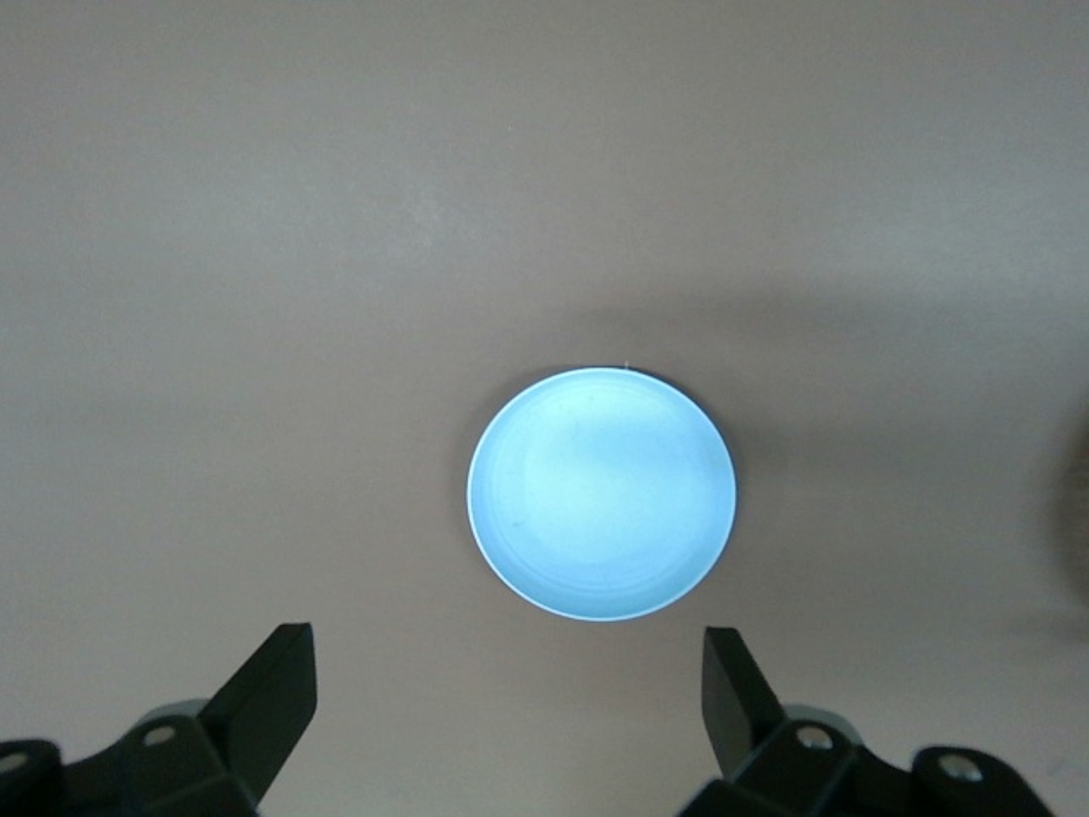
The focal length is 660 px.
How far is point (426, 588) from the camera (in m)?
0.544
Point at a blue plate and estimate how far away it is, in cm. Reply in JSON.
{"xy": [603, 485], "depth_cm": 50.9}
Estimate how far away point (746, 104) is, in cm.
44.8
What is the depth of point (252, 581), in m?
0.552
